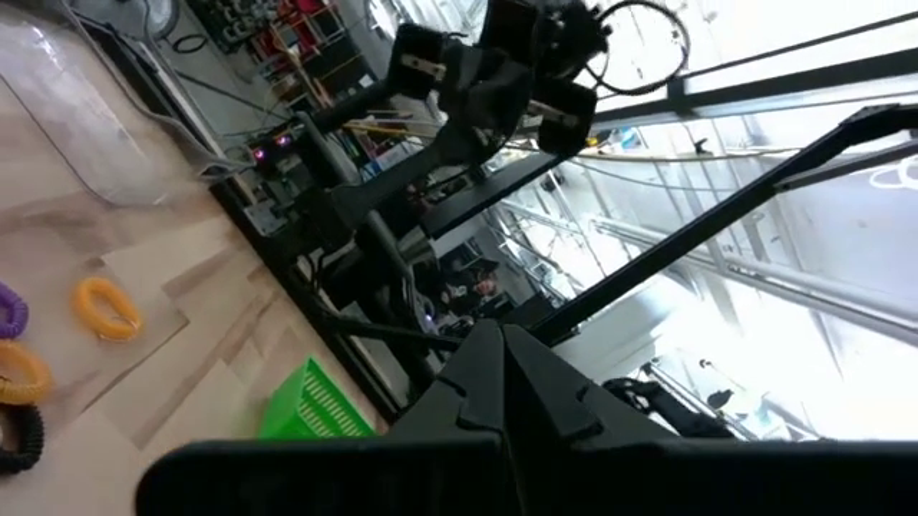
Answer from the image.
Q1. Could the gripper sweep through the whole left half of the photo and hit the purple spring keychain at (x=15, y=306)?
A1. yes

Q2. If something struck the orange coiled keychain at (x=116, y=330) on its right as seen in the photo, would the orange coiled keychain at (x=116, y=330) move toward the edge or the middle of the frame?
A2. the edge

